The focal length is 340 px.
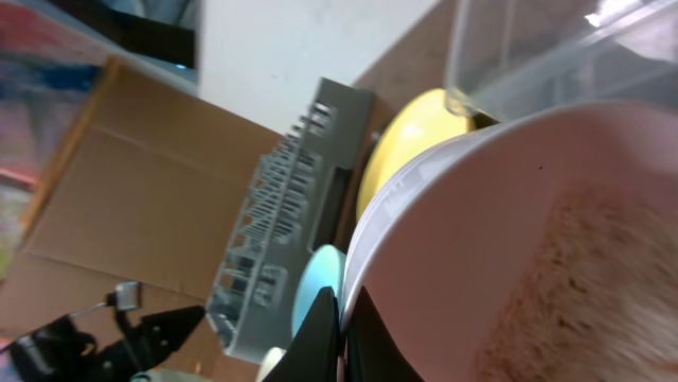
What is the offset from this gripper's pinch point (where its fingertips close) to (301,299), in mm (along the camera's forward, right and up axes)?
(341, -43, -105)

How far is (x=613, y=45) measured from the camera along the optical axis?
216 mm

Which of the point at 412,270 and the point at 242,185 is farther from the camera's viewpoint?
the point at 242,185

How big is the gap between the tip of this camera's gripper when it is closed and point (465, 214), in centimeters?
6.0

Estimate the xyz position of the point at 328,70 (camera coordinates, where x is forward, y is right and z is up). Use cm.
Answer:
(76.9, -1.5, 26.6)

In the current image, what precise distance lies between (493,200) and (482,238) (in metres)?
0.016

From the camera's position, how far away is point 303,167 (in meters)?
0.555

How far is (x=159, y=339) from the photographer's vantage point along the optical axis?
465 mm

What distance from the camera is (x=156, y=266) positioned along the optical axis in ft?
3.342

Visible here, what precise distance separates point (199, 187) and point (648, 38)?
1094mm

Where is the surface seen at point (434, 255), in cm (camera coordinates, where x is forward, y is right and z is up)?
(12.5, 3.6, -2.4)

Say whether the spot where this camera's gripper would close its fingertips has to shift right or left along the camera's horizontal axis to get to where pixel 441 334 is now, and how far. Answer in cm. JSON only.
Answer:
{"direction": "right", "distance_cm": 4.1}

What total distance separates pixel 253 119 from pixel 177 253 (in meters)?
0.492

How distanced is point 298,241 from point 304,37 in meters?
0.418

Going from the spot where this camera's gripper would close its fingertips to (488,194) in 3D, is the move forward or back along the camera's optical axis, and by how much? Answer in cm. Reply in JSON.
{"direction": "forward", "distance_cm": 2.7}

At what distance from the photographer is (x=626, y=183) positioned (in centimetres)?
11.6

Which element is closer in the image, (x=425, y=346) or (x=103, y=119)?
(x=425, y=346)

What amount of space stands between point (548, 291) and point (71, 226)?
1.153 metres

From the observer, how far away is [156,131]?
1.071 metres

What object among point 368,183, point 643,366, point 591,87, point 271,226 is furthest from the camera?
point 271,226

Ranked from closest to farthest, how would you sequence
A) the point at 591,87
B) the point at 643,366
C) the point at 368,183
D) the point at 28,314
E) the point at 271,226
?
1. the point at 643,366
2. the point at 591,87
3. the point at 368,183
4. the point at 271,226
5. the point at 28,314

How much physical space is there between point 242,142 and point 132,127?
1.075 ft

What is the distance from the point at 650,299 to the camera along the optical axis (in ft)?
0.398

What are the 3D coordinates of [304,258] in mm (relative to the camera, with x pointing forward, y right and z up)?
(523, -47, -104)

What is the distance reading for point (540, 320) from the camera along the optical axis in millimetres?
134

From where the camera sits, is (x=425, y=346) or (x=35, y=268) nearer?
(x=425, y=346)

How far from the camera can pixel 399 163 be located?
41.5 centimetres
